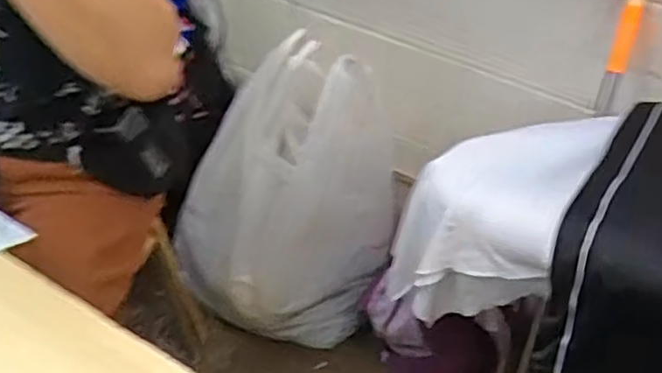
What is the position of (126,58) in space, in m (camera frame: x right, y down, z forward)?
(-0.217, -0.135, 0.771)

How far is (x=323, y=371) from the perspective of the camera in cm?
146.2

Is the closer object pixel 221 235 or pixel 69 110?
pixel 69 110

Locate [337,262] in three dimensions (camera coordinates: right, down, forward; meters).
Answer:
(0.014, 0.162, 1.485)

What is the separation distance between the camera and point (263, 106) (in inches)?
52.22

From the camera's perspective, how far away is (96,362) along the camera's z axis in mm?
709

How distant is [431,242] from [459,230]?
0.049 m

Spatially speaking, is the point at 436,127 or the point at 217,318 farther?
the point at 217,318

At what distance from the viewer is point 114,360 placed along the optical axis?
71.2 cm

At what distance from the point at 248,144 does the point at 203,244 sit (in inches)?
9.41

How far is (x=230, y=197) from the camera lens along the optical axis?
1.399 metres

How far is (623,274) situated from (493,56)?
0.625m

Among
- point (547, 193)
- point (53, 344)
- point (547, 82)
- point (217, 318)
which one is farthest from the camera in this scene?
point (217, 318)

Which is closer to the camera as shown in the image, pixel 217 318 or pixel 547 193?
pixel 547 193

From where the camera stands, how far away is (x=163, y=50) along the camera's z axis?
79.0 cm

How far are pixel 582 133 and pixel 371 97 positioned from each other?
488mm

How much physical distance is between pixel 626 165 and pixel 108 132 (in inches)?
26.71

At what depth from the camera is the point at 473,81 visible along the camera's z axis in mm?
1283

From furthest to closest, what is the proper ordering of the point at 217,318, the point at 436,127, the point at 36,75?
1. the point at 217,318
2. the point at 436,127
3. the point at 36,75

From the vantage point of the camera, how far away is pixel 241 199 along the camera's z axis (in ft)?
4.613

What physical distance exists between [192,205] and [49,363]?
0.716 meters

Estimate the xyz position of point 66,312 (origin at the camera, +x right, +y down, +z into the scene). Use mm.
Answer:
(-281, 134, 756)

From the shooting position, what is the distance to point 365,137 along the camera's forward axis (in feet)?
4.606
